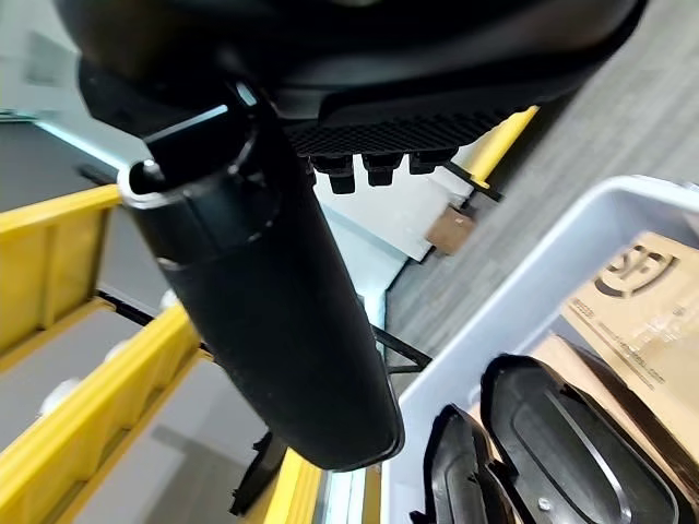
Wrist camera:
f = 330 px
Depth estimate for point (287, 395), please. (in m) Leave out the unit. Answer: 0.072
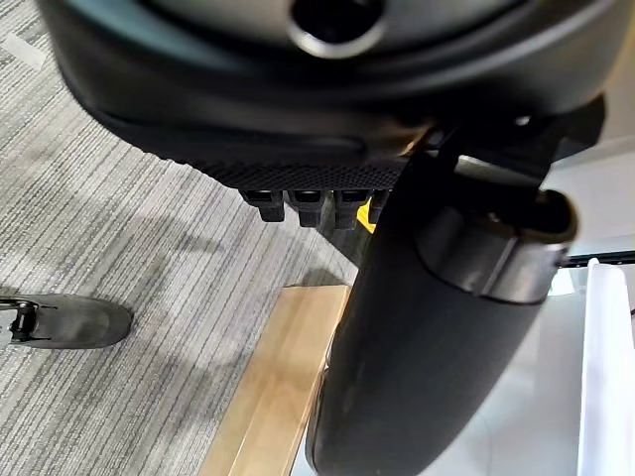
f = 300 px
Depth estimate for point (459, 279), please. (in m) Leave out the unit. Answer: 0.061
